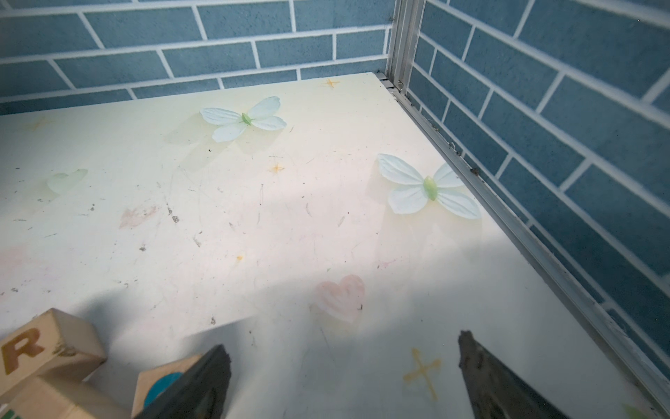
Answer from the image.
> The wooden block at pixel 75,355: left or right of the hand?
Left, I think.
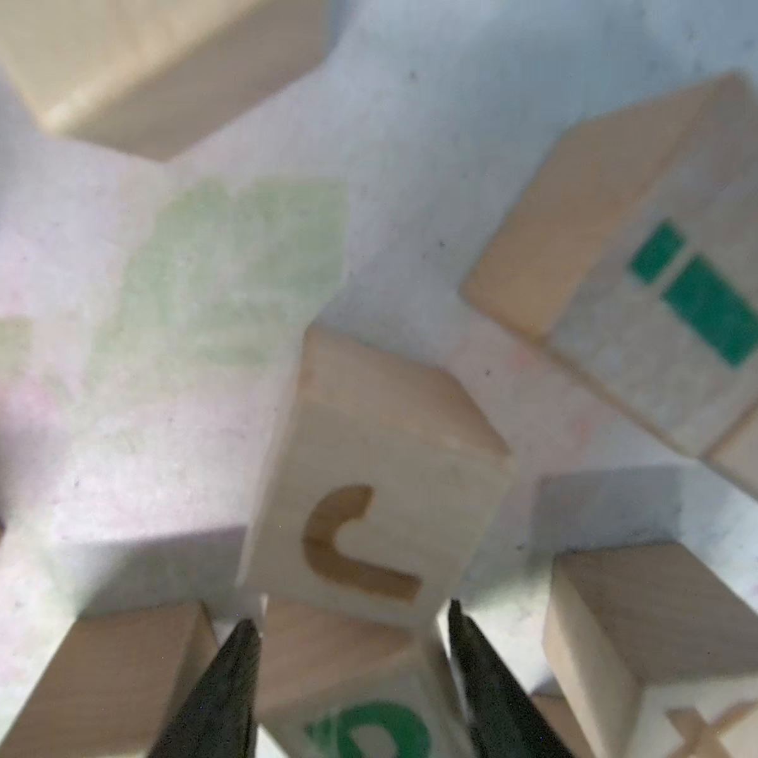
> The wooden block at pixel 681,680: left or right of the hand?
Right, I think.
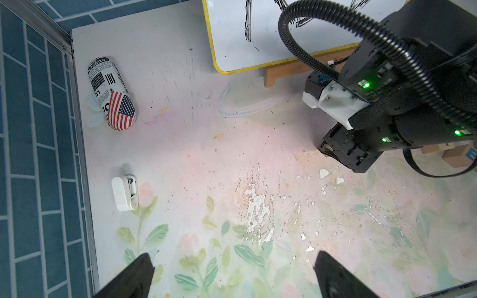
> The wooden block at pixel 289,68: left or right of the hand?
Right, I think.
